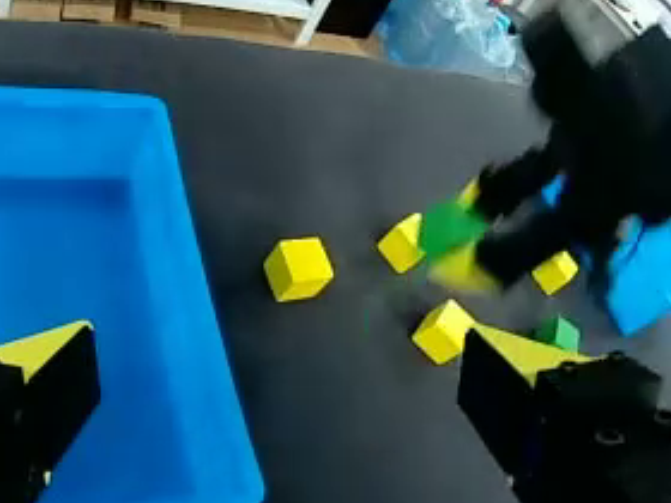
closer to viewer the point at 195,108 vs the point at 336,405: The point at 336,405.
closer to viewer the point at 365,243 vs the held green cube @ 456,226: The held green cube @ 456,226.
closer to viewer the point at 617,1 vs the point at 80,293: The point at 80,293.
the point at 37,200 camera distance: 271 mm.
